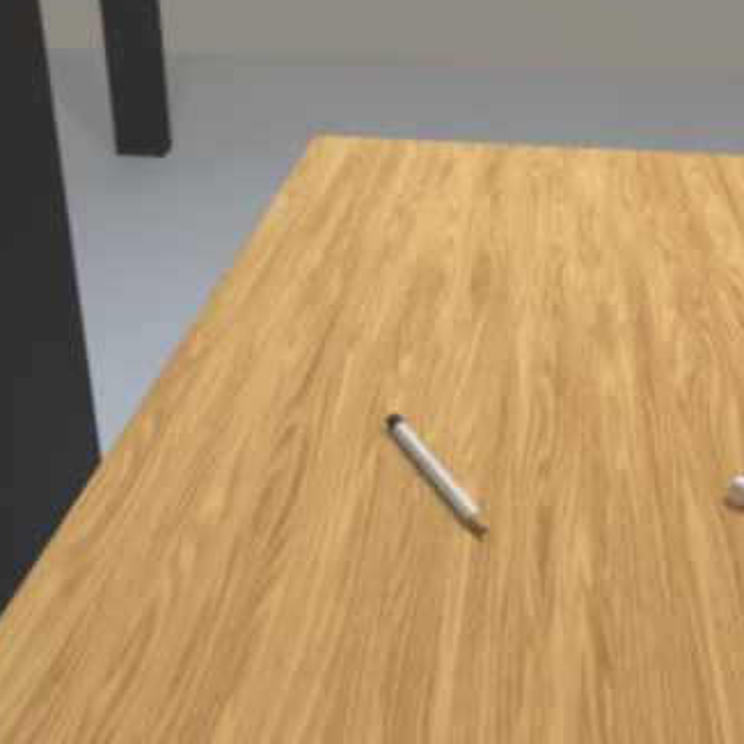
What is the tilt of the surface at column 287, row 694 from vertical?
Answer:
Approx. 90 deg.
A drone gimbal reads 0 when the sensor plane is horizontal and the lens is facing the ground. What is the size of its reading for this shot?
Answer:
Approx. 60 deg.
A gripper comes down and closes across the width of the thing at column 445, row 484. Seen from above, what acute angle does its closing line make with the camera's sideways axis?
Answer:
Approx. 24 deg.
